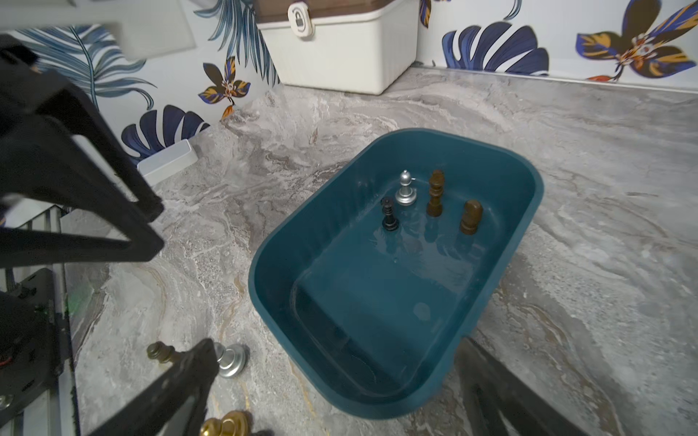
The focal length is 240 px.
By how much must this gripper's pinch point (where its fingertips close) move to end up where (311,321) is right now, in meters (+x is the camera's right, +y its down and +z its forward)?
(-0.026, 0.044, 0.133)

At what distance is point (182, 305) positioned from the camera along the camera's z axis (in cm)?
27.0

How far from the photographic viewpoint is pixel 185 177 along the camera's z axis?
0.440 metres

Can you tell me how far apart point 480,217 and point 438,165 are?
7.8cm

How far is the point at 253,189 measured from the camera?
379mm

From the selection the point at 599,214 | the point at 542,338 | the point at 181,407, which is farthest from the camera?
the point at 599,214

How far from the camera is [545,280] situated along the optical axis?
0.213 metres

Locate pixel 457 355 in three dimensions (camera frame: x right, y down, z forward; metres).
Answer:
(0.048, 0.053, 0.097)

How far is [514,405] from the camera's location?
6.7 cm

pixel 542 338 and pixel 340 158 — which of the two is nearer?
pixel 542 338

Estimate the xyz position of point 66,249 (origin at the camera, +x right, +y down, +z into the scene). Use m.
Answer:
(-0.126, 0.016, 0.113)

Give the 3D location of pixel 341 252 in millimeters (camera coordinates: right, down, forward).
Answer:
(4, 41, 269)

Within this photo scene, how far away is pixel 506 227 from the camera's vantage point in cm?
23.6

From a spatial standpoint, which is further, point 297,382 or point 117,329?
point 117,329

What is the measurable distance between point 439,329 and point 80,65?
68.6 cm

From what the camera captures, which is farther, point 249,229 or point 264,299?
point 249,229

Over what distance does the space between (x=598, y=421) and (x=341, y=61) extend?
548 mm

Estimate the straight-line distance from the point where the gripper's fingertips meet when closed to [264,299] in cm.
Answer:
11.9

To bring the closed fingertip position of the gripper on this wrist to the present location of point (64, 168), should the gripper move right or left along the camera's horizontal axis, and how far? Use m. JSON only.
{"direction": "left", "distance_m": 0.107}

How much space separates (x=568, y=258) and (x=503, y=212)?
63 millimetres

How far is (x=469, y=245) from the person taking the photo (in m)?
0.245

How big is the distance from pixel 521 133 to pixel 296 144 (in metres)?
0.347

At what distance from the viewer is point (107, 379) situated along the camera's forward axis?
232 mm

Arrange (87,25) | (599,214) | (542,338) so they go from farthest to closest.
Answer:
1. (87,25)
2. (599,214)
3. (542,338)

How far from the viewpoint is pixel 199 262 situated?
305mm

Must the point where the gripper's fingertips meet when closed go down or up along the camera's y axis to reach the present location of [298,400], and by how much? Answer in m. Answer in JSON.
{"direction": "down", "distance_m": 0.088}

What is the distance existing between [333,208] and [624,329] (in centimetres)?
24.9
